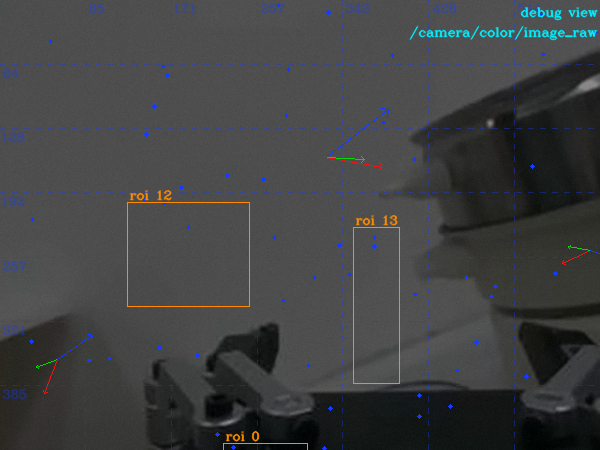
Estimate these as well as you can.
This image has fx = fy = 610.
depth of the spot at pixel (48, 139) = 783 millimetres
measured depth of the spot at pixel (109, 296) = 792 millimetres
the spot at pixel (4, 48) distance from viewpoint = 778 millimetres
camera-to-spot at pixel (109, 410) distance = 802 millimetres
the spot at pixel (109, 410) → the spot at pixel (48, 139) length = 346 millimetres
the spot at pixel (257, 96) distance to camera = 762 millimetres
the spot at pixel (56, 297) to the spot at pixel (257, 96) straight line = 353 millimetres
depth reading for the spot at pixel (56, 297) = 795 millimetres
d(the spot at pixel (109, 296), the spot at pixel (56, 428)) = 178 millimetres
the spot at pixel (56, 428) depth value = 805 millimetres
